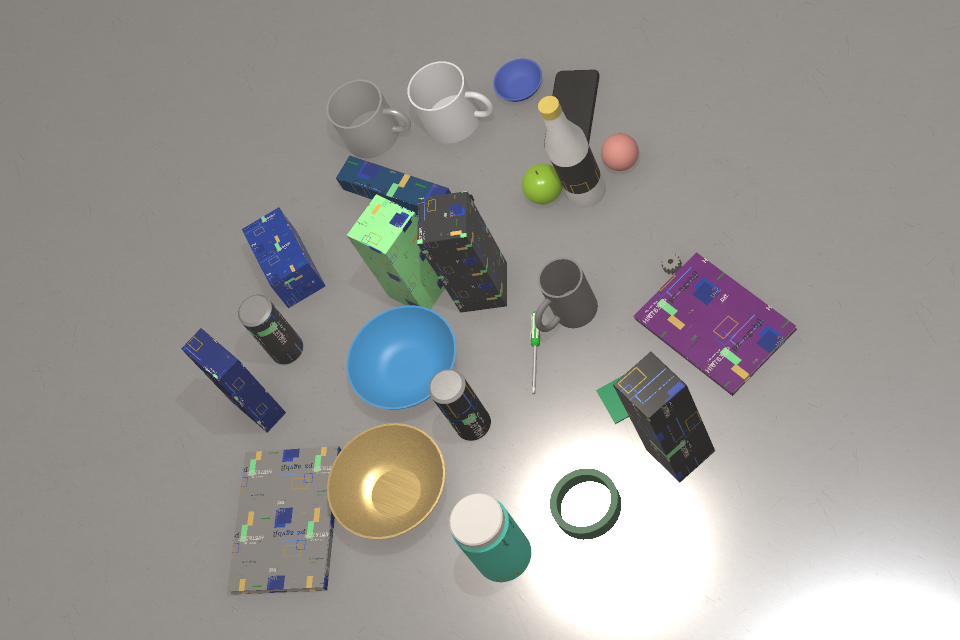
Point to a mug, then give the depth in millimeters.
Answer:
(565, 295), 2498 millimeters

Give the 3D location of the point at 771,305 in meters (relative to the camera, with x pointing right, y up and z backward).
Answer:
(0.410, 0.020, -2.504)

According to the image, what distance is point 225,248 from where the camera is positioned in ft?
9.286

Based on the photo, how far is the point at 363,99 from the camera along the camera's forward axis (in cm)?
284.2

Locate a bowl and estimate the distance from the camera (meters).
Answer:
(386, 481), 2.545 meters

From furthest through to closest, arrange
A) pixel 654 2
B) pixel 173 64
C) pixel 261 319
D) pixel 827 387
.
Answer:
pixel 173 64 → pixel 654 2 → pixel 261 319 → pixel 827 387

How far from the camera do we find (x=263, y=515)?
2.566 meters

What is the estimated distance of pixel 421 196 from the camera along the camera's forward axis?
2722 millimetres

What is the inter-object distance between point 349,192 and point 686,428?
762 mm

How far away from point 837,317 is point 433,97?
29.89 inches

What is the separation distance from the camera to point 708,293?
2.529 m

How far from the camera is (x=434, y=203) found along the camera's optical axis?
8.188 ft

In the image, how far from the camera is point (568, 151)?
8.351 ft

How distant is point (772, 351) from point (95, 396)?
105.1 centimetres

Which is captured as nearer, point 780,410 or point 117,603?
point 780,410

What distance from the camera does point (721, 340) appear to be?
2488 millimetres

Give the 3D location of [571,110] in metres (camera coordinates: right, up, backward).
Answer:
(0.142, 0.324, -2.751)

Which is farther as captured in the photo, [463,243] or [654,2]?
[654,2]

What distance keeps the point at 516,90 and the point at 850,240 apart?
60.3cm
